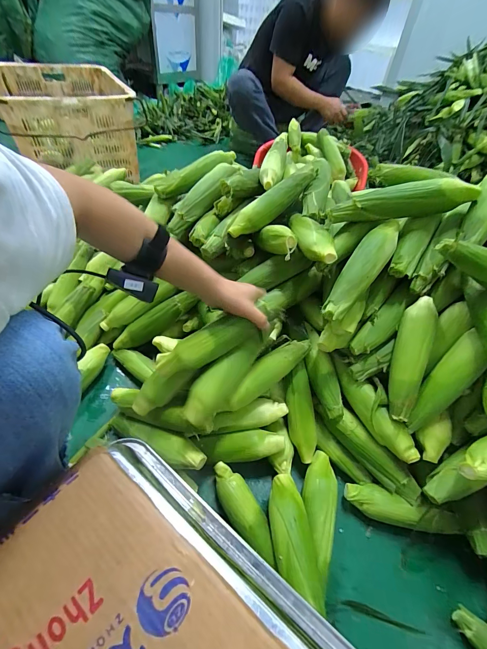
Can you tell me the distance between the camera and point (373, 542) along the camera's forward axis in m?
0.521

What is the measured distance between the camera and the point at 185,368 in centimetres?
49.5

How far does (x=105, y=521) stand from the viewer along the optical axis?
0.271 meters

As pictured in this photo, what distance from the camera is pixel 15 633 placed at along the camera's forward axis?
22.1 centimetres

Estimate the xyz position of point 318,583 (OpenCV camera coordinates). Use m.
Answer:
(0.106, 0.370, 0.427)

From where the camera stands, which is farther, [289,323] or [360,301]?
[289,323]

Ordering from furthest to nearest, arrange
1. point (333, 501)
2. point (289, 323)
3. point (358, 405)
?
point (289, 323) → point (358, 405) → point (333, 501)

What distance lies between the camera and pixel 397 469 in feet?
1.709

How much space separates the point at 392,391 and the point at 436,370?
0.253 feet

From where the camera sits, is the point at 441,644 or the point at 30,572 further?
the point at 441,644

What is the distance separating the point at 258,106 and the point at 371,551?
192.1 centimetres

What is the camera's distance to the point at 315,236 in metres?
0.537

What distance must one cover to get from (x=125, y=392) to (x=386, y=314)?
0.532m

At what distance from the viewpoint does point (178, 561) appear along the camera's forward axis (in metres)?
0.255

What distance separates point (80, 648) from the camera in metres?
0.218

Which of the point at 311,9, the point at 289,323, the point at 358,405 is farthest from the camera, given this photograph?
the point at 311,9

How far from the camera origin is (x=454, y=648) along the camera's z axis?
43.9 cm

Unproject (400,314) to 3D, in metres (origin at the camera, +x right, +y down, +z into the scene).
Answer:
(0.294, -0.018, 0.559)

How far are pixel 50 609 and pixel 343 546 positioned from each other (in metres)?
0.453

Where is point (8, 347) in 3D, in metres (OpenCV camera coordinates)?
(-0.177, 0.017, 0.225)

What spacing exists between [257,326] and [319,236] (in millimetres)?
201

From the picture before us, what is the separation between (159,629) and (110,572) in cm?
5.7

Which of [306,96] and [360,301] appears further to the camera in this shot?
[306,96]
